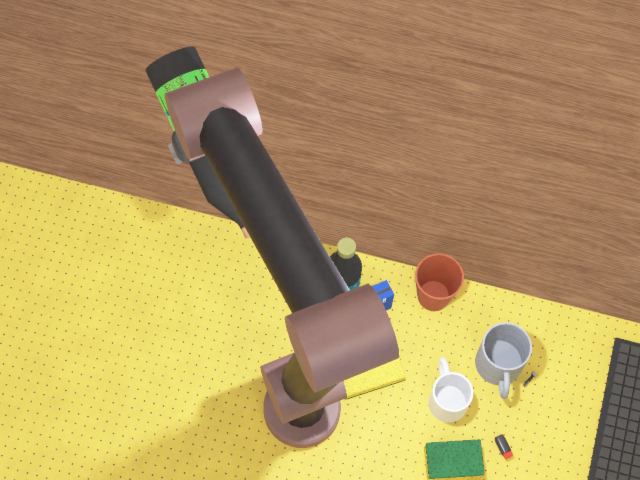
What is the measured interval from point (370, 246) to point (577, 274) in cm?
50.1

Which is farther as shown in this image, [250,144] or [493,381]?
[493,381]

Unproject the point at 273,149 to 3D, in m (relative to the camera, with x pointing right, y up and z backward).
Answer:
(-0.115, 0.224, -3.421)

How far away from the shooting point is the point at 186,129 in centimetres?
188.4

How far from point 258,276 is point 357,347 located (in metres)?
0.842

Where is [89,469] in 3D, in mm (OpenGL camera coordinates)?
(-386, -384, -2315)

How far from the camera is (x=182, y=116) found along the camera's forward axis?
1.882 metres

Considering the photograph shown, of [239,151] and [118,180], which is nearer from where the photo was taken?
[239,151]

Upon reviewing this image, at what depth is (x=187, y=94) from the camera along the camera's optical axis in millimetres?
1899

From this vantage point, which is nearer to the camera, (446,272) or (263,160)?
(263,160)

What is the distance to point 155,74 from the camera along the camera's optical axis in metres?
2.175

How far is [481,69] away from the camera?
351.8 cm

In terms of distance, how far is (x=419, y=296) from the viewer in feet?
7.852

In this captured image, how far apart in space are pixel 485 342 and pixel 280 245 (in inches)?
30.10

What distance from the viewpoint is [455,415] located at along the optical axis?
231.7 centimetres

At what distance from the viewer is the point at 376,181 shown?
339.6cm

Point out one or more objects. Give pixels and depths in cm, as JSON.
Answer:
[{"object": "plug", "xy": [503, 446], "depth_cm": 233.0}, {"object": "cup", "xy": [438, 281], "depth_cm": 244.8}]

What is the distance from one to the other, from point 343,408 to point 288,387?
1.029 feet
